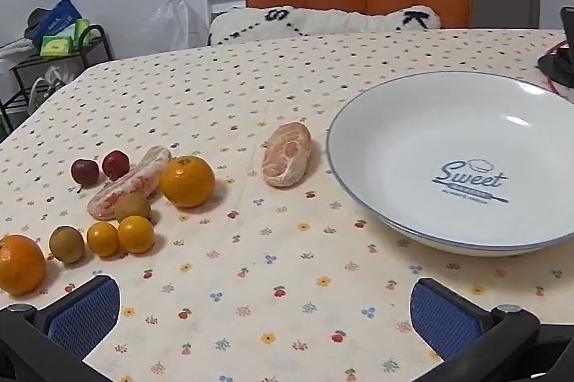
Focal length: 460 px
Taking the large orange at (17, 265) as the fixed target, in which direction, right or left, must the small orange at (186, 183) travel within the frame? left
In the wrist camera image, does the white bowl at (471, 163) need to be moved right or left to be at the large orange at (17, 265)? left
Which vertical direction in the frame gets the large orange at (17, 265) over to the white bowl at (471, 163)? up
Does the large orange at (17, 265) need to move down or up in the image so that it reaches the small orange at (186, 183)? up
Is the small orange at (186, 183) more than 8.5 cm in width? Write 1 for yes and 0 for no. 0
